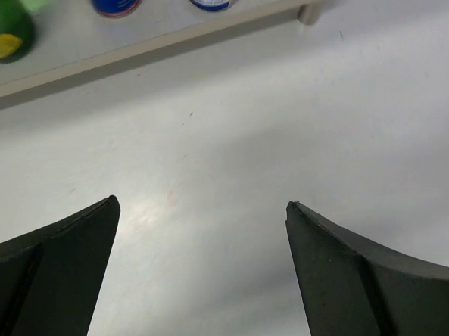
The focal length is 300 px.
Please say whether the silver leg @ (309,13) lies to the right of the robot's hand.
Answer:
yes
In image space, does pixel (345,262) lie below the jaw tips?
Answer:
yes
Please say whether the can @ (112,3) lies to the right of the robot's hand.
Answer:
no
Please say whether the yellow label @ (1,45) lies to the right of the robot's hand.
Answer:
no
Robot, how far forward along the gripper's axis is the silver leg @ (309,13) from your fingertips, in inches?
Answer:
10.2 inches
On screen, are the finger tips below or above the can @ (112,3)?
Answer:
below
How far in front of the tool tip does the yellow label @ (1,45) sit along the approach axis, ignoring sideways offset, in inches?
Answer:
6.0 inches
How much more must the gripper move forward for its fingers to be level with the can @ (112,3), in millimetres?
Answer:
192 millimetres
